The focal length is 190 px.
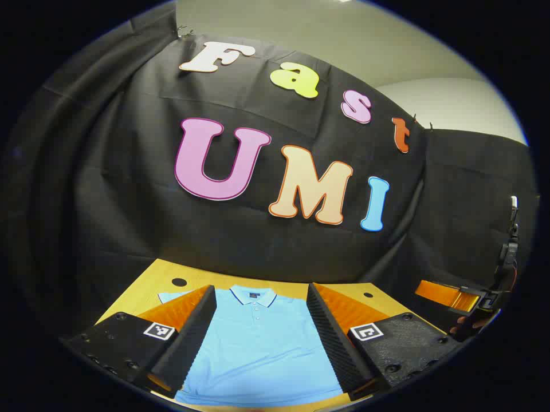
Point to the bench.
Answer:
[167,273]

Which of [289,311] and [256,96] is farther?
[256,96]

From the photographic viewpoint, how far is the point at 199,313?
92mm

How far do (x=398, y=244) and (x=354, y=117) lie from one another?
0.773 metres

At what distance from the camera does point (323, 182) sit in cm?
68.5

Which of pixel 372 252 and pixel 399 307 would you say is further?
pixel 372 252

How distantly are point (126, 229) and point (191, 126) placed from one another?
1.678 feet

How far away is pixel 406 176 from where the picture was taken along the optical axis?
76.5cm

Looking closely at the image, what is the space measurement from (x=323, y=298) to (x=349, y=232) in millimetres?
676

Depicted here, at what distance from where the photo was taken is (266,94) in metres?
0.615

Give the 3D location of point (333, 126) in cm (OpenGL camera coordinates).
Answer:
(25.5, 38.9, -69.1)

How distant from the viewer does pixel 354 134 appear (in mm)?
712

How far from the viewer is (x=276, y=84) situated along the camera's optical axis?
62.3 centimetres

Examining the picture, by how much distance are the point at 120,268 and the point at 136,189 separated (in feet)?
1.283

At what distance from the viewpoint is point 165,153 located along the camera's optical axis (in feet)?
1.810

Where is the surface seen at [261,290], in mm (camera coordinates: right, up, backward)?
(-45, -340, -586)

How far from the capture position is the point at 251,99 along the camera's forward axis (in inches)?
23.74
